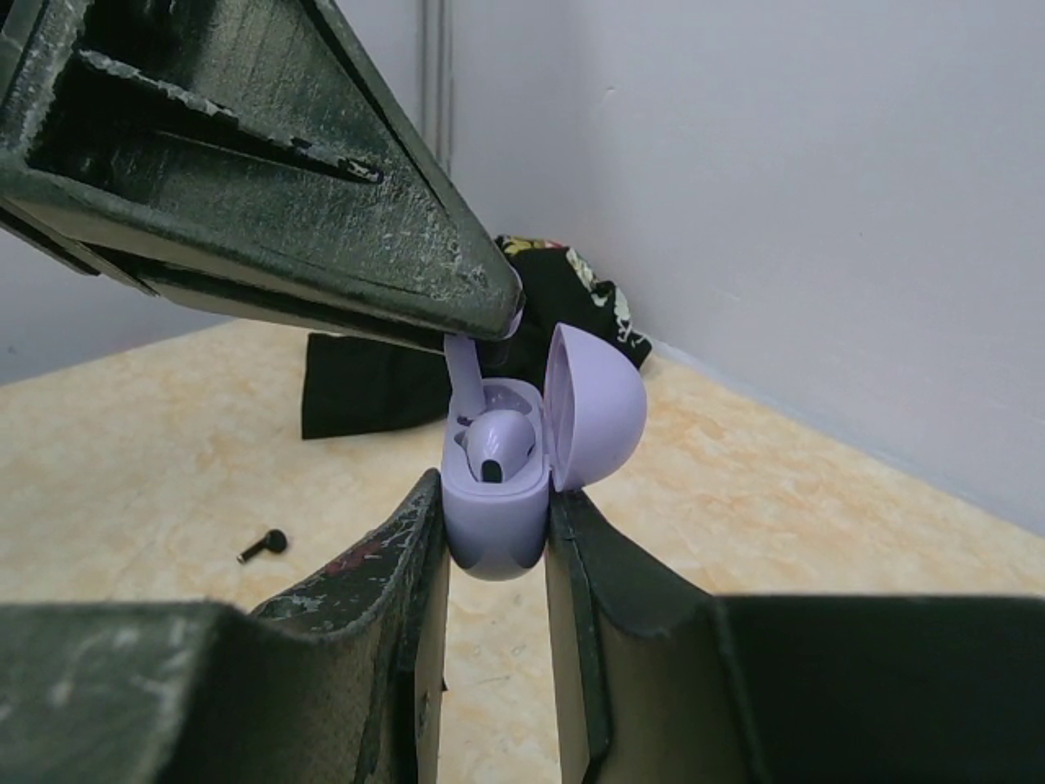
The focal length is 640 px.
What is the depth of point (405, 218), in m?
0.114
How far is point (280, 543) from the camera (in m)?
0.437
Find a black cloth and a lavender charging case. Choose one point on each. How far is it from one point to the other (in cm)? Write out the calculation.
Black cloth: pixel (364, 384), depth: about 58.6 cm
Lavender charging case: pixel (528, 441), depth: about 12.3 cm
Gap in the image plane: about 14.7 cm
Depth gap = 58.6 - 12.3 = 46.3 cm
Distance = sqrt(gap in the image plane^2 + depth gap^2) = sqrt(14.7^2 + 46.3^2) = 48.6 cm
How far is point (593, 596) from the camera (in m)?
0.080
